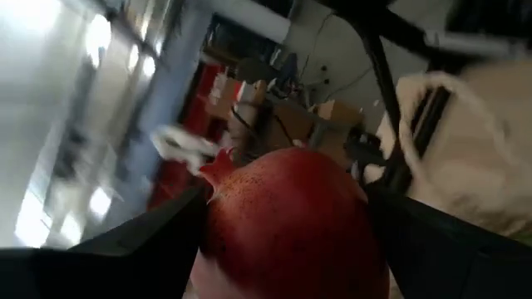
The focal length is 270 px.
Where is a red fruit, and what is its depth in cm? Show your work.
Pixel: (291, 224)
Opposite edges: (206, 223), (369, 223)
Apparent span = 369 - 206 = 163 px
Physical span ~ 5.6 cm
Distance from the camera = focal length * physical span / apparent span = 270 * 5.6 / 163 = 9.3 cm
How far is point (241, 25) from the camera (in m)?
3.811
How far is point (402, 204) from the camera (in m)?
0.086
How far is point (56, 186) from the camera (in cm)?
319.8
